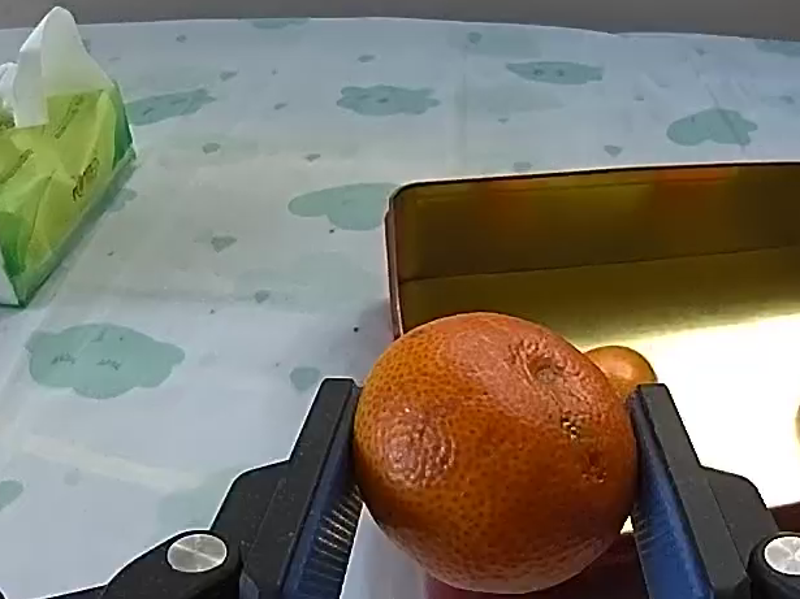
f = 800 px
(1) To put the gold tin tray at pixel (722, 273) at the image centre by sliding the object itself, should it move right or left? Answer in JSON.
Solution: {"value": "left"}
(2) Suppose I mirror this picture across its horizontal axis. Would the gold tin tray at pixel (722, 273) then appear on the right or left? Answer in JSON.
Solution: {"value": "right"}
